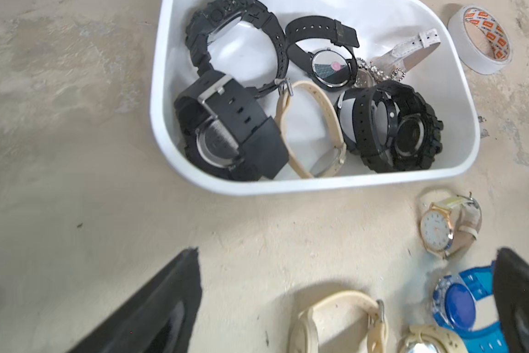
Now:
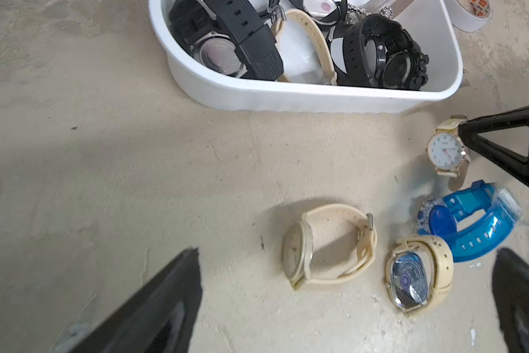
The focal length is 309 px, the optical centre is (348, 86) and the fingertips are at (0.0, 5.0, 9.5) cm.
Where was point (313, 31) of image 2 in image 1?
[321, 99]
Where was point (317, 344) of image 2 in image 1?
out of view
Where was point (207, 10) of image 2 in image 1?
[209, 110]
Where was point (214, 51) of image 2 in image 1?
[218, 132]
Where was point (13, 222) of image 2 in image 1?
[15, 336]
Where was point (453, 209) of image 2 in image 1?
[471, 287]
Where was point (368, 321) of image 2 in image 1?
out of view
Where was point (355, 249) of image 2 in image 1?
[365, 339]
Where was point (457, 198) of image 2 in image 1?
[475, 275]
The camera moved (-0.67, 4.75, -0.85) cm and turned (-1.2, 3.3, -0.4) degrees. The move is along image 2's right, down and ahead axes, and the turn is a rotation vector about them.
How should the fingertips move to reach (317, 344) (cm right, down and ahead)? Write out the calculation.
Same point in image 1: out of view, so can't triangulate
Depth by eye ≈ 19.1 cm
Right of the camera ≈ -1.9 cm
Down from the camera ≈ 15.0 cm
Offset = (right, down, depth) − fingertips = (-1.9, 15.0, 19.1) − (0.0, 5.0, 9.5) = (-1.9, 10.0, 9.6) cm
Between the fingers? no
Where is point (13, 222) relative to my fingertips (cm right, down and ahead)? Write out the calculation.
Same point in image 1: (15, 336)
Lens distortion: small
With the camera's turn undone = (15, 336) rotated by (1.2, -3.3, 0.4) degrees = (-22, 339)
Shift in y = 339 − 222 = 117 px
Pixels from centre = 339 − 86 = 253 px
Depth = (focal length × move down − pixels from centre × move ahead) / shift = (309 × 4.75 − 253 × (-0.85)) / 117 = (1467.75 − (-215.05)) / 117 = 1682.8 / 117 = 14.4 cm
Right of the camera ≈ -15.7 cm
Down from the camera ≈ 6.0 cm
Offset = (right, down, depth) − fingertips = (-15.7, 6.0, 14.4) − (0.0, 5.0, 9.5) = (-15.7, 1.0, 4.9) cm
Between the fingers? no
